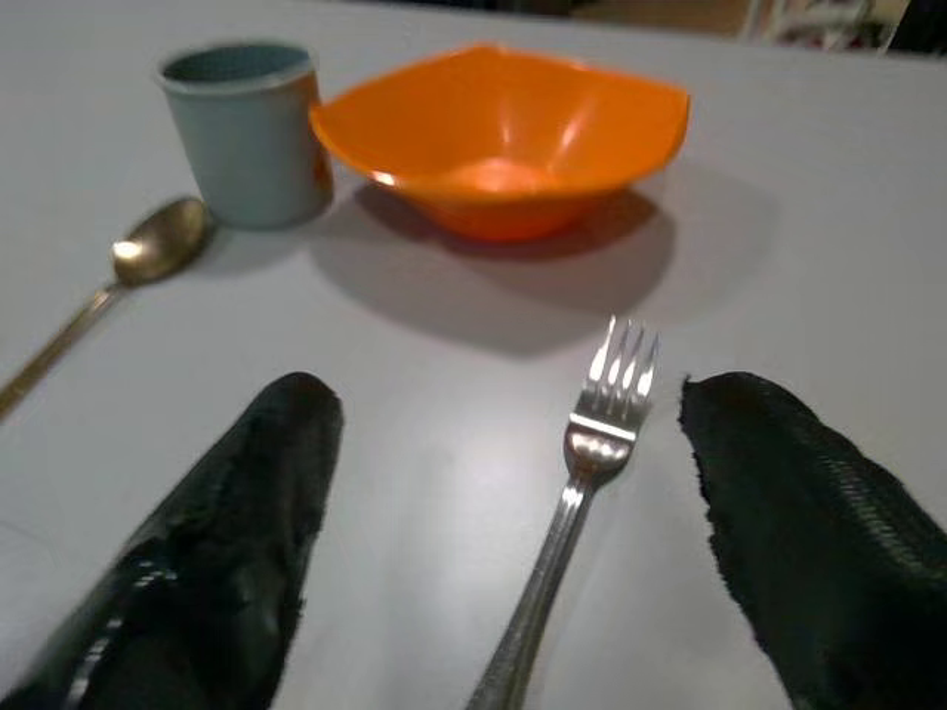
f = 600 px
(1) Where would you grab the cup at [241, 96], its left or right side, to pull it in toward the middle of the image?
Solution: right
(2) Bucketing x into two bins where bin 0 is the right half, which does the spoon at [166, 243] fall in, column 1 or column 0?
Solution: column 1
